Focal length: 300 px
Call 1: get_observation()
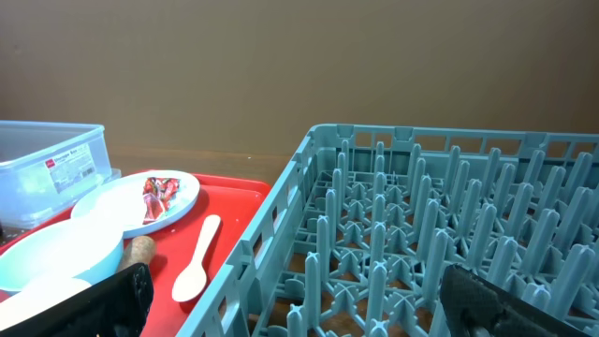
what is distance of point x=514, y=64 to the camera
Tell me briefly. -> Approximately 0.498 meters.
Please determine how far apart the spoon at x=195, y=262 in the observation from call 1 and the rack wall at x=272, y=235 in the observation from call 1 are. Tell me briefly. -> Approximately 0.114 meters.
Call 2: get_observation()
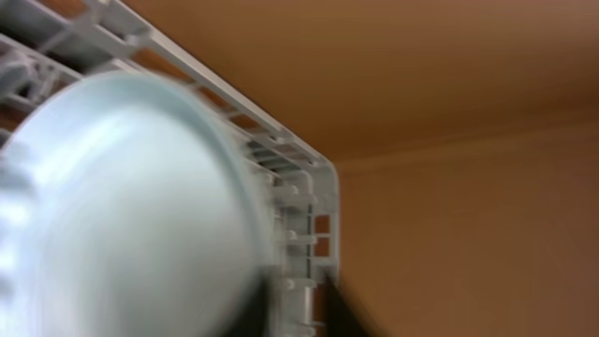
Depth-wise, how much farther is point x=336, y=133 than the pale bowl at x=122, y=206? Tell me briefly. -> I'd say 0.413 meters.
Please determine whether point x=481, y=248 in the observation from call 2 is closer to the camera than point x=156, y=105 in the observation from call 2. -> No
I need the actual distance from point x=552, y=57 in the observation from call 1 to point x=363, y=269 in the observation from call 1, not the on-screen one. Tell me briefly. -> Best guess: 0.469 meters.
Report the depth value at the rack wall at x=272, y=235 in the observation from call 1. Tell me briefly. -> 0.310 meters from the camera.
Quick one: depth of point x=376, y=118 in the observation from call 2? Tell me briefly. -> The depth is 0.505 meters.
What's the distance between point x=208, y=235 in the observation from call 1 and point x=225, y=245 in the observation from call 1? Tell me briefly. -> I'd say 0.029 meters.
